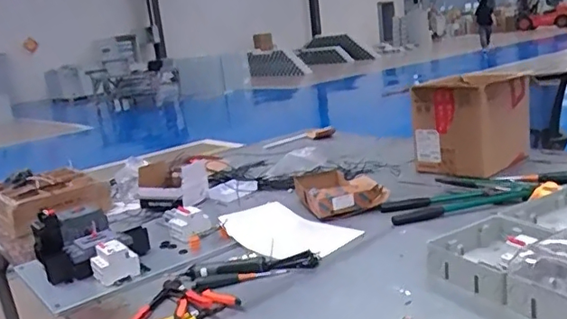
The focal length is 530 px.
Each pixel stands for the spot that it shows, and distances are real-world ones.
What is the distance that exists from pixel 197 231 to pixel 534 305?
71.4 centimetres

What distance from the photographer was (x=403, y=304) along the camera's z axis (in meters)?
0.898

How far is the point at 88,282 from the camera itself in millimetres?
1074

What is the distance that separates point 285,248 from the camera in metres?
1.188

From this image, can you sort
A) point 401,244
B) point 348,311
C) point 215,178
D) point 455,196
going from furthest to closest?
point 215,178 > point 455,196 > point 401,244 > point 348,311

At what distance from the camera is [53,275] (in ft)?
3.526

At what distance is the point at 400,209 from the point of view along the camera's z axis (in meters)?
1.304

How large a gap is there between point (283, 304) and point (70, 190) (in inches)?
32.41

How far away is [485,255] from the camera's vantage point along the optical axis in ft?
3.419

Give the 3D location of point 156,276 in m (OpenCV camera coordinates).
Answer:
(-0.258, 0.238, 1.081)

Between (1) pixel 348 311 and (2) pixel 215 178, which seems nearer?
(1) pixel 348 311

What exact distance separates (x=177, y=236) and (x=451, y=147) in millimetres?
827

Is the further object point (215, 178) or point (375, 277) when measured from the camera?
point (215, 178)

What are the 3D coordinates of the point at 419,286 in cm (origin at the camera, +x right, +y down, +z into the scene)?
(24.5, 22.9, 95.9)

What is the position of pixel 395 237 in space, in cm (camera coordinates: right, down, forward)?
(24.9, 17.3, 117.8)

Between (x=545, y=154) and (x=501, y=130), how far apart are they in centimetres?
21.2

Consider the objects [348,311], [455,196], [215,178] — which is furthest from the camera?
[215,178]

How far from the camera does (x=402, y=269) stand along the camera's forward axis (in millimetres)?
1019

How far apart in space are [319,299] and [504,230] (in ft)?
1.360

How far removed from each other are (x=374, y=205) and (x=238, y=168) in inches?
24.97

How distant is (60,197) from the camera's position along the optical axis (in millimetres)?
1462

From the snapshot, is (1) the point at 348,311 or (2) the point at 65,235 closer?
(1) the point at 348,311

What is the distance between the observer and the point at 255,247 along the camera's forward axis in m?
1.199
